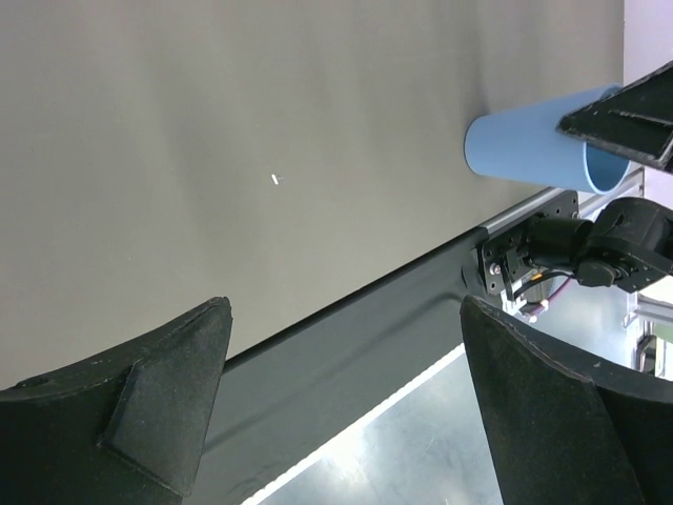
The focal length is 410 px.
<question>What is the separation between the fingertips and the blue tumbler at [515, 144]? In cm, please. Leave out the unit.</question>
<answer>29.2</answer>
